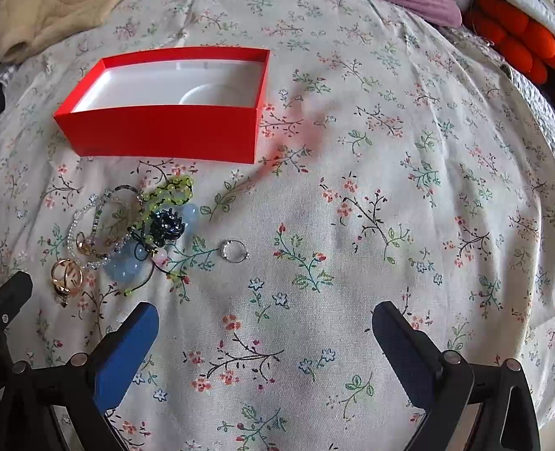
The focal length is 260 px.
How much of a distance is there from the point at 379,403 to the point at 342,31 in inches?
17.69

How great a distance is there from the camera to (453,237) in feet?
0.612

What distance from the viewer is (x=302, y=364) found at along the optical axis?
140 millimetres

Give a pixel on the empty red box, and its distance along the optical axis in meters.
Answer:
[164, 134], 0.169 meters

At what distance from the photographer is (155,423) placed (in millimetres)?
112

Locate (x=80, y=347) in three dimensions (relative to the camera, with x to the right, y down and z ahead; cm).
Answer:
(-14.2, 8.8, 12.7)

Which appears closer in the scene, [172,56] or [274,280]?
[274,280]

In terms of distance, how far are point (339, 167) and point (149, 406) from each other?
0.224 metres

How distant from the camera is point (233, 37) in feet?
0.916

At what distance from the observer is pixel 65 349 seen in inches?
4.81

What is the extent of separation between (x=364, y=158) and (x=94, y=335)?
0.833 ft

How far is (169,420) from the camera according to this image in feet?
0.378

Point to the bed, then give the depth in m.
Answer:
(400, 184), 0.201 m

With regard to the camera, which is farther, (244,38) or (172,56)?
(244,38)

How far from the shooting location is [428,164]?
0.703ft

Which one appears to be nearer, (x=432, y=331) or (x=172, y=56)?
(x=432, y=331)

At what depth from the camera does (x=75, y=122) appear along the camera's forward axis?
5.86 inches

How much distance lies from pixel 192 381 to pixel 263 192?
140mm

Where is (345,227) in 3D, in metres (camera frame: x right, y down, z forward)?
(0.050, 0.001, 0.182)
